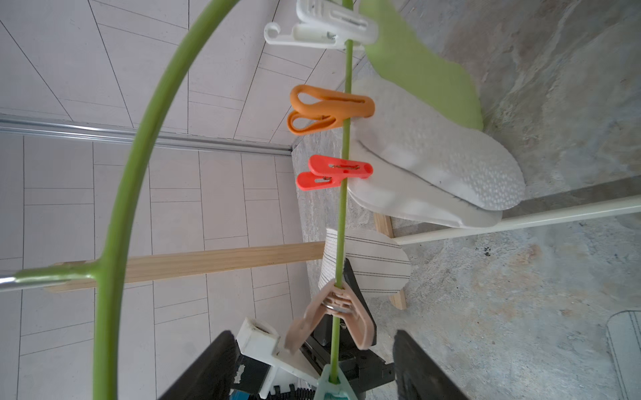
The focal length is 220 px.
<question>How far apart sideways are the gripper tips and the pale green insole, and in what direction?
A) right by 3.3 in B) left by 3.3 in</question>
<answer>A</answer>
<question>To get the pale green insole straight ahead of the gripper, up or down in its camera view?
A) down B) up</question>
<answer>B</answer>
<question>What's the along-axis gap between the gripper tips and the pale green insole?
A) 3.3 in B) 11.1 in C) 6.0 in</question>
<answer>C</answer>
